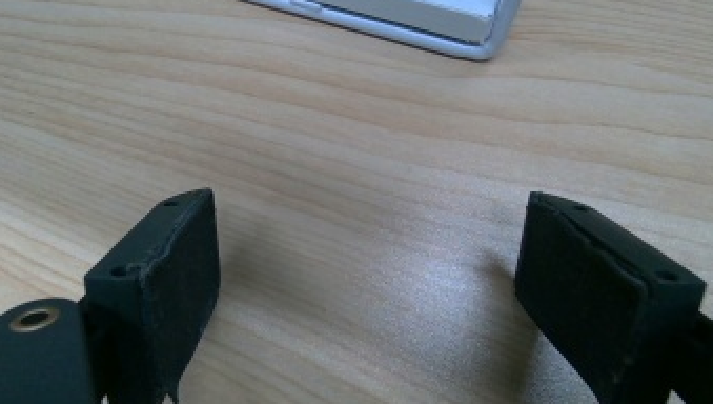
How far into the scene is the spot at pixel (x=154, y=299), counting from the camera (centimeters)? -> 6.4 centimeters
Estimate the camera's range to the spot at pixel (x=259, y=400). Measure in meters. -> 0.092 meters
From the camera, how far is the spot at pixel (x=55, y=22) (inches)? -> 5.5 inches
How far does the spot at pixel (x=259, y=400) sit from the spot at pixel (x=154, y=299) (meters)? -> 0.040 meters
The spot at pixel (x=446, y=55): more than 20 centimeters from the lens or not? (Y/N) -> N
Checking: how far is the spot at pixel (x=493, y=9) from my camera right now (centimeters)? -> 12.7 centimeters
